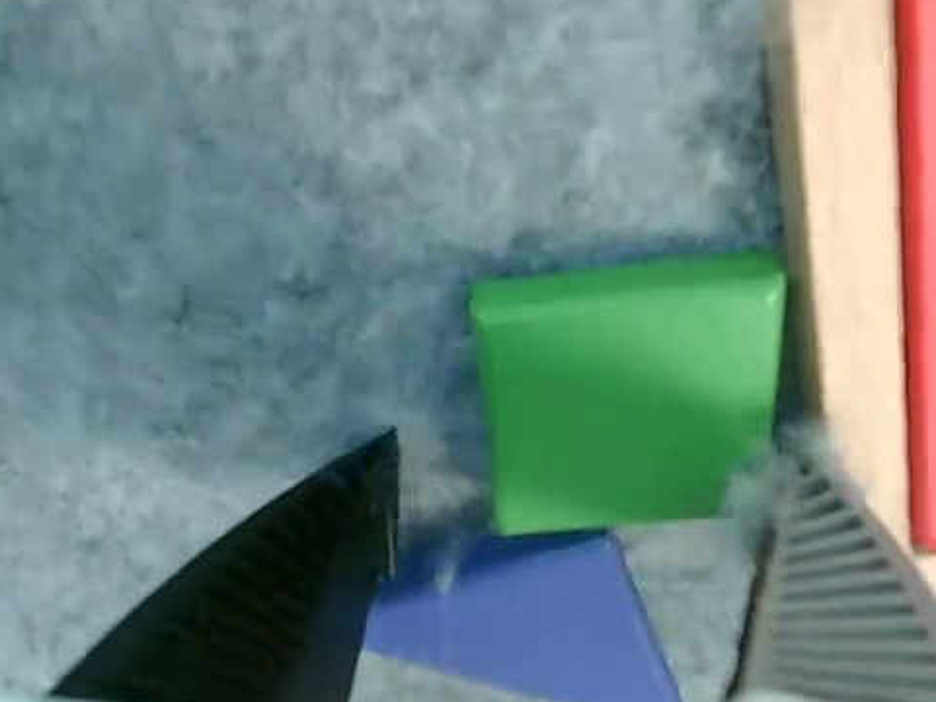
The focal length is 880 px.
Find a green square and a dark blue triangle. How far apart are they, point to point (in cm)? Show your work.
Green square: at (624, 392), depth ≈ 10.5 cm
Dark blue triangle: at (537, 621), depth ≈ 12.6 cm
Offset in the image plane ≈ 3.5 cm
Depth offset = 12.6 - 10.5 = 2.1 cm
Distance = √(offset in the image plane² + depth offset²) = √(3.5² + 2.1²) = 4.1 cm
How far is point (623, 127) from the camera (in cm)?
9.7
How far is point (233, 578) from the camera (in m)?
0.097
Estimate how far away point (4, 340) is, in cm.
11.3
